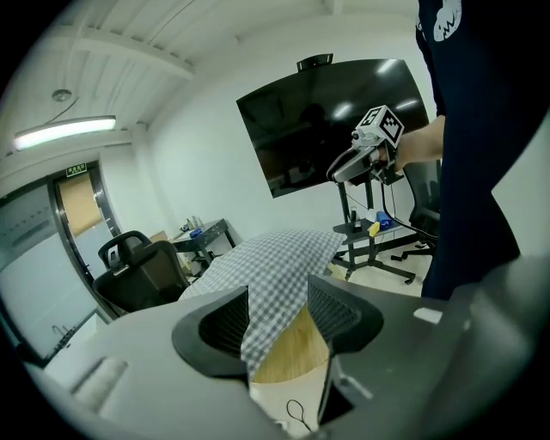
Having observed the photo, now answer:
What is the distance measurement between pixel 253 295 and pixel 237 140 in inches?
53.27

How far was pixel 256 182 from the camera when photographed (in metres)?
1.298

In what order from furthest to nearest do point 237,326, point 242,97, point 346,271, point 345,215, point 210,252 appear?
point 210,252 → point 346,271 → point 345,215 → point 242,97 → point 237,326

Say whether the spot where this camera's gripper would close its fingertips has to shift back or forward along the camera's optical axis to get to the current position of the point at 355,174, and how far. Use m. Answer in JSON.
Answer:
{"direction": "forward", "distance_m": 0.110}

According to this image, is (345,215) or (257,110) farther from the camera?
(345,215)

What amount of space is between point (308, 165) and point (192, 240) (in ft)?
4.146

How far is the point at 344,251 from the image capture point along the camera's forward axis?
1.272m

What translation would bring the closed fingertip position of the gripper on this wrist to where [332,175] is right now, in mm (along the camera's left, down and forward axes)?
(-106, -137, 139)

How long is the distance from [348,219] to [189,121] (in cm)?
204.5

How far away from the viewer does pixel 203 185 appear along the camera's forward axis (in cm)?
149.1

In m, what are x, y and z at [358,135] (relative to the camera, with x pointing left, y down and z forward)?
(-0.180, -0.178, 0.229)

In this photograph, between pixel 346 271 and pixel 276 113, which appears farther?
pixel 346 271

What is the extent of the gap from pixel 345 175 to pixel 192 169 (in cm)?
180.9

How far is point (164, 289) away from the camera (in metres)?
0.543

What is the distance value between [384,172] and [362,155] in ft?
0.234

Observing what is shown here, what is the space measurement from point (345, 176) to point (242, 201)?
1.310 meters

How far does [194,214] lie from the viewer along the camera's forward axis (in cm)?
173.0

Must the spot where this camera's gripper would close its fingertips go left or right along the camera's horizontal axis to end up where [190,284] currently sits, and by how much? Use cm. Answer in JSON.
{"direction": "left", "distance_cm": 55.0}

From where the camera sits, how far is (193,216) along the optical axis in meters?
1.702

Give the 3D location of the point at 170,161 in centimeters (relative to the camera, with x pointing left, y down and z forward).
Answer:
(154.5, -79.4, 149.8)

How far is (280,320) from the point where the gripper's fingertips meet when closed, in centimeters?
23.4

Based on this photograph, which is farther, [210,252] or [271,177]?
[210,252]

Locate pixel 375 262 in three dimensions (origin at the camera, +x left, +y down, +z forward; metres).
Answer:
(-0.945, 0.445, 1.034)

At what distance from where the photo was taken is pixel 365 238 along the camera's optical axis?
732 mm

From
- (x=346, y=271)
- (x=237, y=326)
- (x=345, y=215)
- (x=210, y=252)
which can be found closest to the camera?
(x=237, y=326)

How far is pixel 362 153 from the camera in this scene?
21.2 centimetres

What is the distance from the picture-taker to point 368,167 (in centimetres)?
21.1
